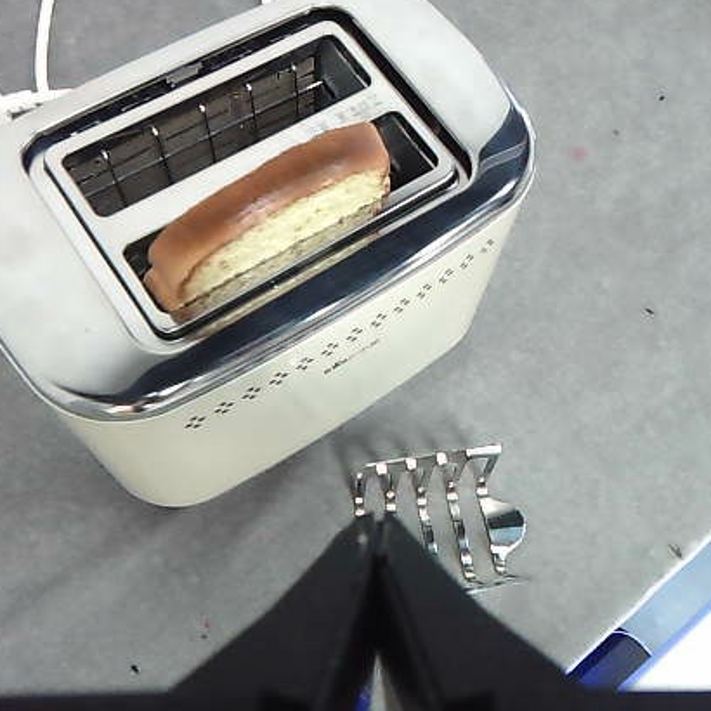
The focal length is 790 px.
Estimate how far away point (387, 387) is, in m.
0.473
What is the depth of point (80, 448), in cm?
47.6
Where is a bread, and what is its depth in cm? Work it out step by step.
Pixel: (325, 186)
Edge pixels: (147, 288), (385, 152)
Apparent size = sqrt((385 - 147)**2 + (288 - 152)**2) = 274 px
True size ~ 10.8 cm
Depth = focal length * true size / apparent size = 790 * 10.8 / 274 = 31.1 cm
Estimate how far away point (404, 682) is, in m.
0.095
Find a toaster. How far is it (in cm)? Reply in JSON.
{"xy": [191, 404], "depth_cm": 31.3}
